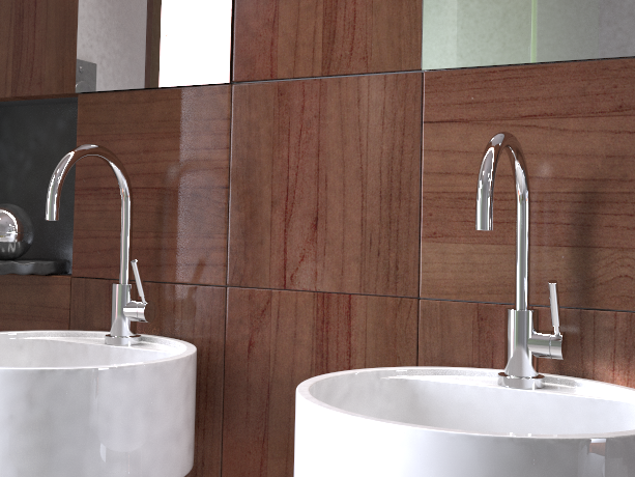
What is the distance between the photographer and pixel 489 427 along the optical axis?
1163 mm

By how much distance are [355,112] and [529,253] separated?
33 cm

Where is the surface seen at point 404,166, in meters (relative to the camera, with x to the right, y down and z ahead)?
(0.12, -0.10, 1.30)

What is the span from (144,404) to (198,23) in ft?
2.03

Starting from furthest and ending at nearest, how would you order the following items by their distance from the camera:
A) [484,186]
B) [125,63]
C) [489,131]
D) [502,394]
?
1. [125,63]
2. [489,131]
3. [502,394]
4. [484,186]

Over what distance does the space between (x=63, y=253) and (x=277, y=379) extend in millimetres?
572

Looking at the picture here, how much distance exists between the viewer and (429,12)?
1.28 metres

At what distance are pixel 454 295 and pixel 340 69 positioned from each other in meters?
0.37

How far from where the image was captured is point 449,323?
4.17 feet

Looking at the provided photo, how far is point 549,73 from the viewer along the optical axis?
1.21 meters

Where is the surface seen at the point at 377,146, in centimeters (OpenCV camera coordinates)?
(9, -13, 132)

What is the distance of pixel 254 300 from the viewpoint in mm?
1409

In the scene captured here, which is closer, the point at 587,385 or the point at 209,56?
the point at 587,385

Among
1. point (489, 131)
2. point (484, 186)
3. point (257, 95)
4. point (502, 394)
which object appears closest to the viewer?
point (484, 186)

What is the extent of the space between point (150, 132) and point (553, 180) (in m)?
0.66

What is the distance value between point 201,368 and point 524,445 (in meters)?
0.72

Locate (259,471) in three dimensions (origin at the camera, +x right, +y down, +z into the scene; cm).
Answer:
(-9, 35, 140)

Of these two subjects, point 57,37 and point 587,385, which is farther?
point 57,37

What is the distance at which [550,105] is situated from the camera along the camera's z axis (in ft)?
3.97

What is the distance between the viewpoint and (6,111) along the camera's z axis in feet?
5.91

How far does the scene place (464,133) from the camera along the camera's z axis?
1260 mm

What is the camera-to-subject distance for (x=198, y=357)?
1455mm

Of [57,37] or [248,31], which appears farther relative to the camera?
[57,37]
